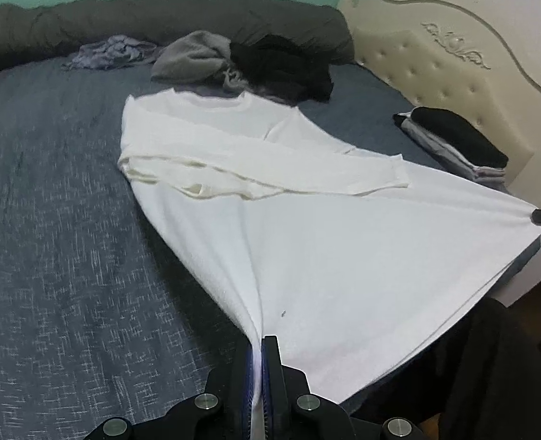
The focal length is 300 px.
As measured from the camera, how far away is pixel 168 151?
1.267ft

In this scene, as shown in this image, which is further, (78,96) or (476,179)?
(476,179)

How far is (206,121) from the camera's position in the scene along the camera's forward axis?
0.536 meters

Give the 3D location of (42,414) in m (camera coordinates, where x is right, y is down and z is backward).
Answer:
(-0.196, 0.158, -0.155)

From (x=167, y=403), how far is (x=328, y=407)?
20.7 centimetres

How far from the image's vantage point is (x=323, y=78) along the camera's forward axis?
2.829 ft

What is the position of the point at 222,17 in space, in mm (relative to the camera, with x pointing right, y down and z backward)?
(-171, -807, -959)

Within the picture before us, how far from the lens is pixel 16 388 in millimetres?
156

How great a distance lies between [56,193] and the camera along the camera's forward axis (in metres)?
0.334

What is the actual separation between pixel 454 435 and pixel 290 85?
855 millimetres

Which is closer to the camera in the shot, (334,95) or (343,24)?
(334,95)

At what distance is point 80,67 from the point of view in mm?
665

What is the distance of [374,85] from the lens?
47.91 inches

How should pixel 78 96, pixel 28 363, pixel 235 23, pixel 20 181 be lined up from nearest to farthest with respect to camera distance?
pixel 28 363 → pixel 20 181 → pixel 78 96 → pixel 235 23

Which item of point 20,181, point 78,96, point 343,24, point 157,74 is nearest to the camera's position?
point 20,181

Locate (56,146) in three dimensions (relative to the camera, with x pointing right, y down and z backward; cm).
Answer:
(-36.1, -14.2, -40.4)

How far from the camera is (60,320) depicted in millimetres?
225

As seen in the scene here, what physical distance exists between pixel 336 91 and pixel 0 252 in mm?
1102

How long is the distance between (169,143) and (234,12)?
939 millimetres

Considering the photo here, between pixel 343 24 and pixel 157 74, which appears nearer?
pixel 157 74

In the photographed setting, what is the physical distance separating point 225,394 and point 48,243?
0.323m

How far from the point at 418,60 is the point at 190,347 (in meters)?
1.425

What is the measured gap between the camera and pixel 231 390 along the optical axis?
0.077 meters
